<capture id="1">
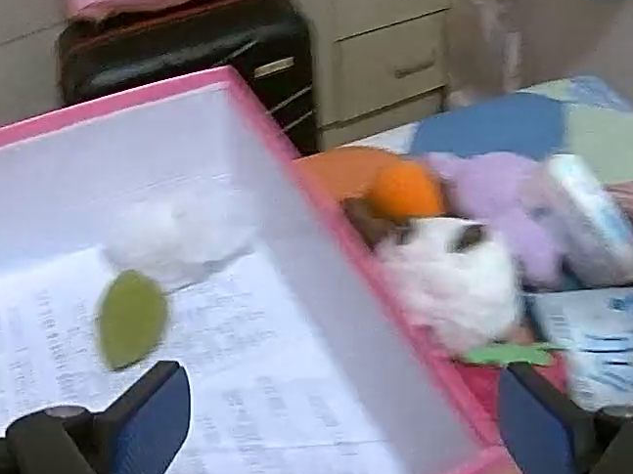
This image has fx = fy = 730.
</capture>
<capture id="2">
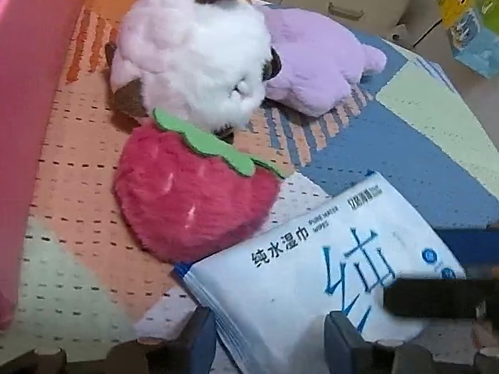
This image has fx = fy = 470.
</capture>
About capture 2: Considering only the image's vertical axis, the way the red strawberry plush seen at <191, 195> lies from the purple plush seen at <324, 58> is down.
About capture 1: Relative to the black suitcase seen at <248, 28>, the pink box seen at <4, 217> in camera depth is closer.
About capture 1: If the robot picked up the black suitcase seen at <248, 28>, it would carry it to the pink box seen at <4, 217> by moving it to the left in the frame.
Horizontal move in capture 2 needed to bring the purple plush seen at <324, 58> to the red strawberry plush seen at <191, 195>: left.
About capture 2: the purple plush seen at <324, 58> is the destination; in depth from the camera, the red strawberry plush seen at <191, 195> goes farther
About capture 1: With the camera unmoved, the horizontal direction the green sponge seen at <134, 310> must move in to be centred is right.
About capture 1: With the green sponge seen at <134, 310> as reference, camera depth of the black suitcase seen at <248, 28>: farther.
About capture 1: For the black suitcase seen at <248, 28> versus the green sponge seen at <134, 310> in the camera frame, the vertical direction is up.
